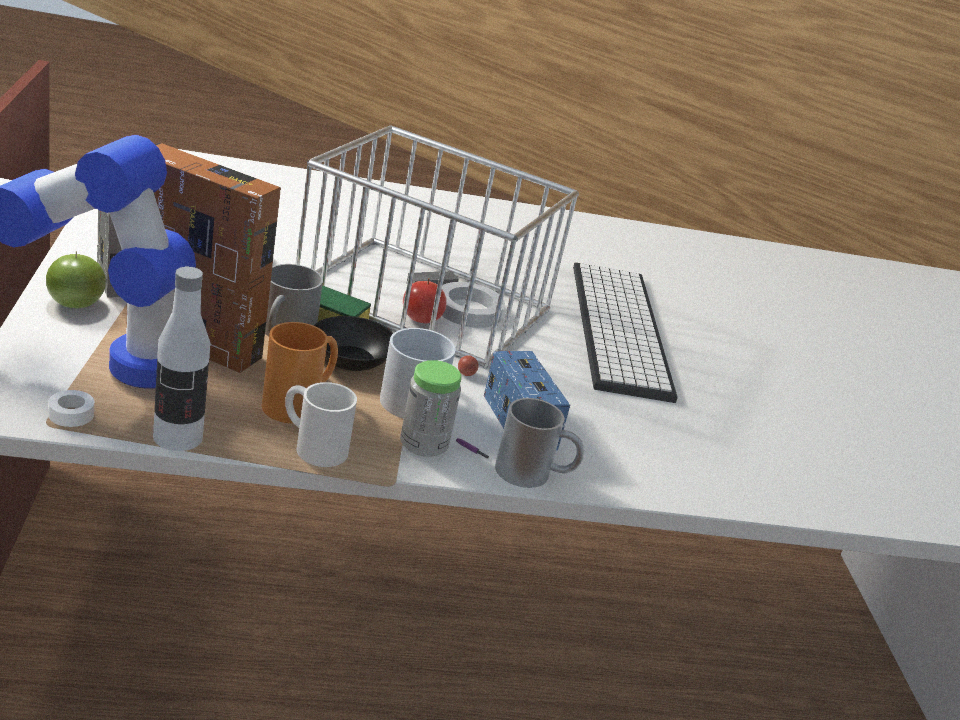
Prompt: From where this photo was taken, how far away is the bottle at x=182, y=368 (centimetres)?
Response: 130 centimeters

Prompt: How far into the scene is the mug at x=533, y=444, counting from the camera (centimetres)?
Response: 140 centimeters

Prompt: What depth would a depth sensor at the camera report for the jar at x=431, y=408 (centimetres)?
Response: 141 centimeters

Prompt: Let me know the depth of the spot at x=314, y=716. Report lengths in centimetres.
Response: 210 centimeters

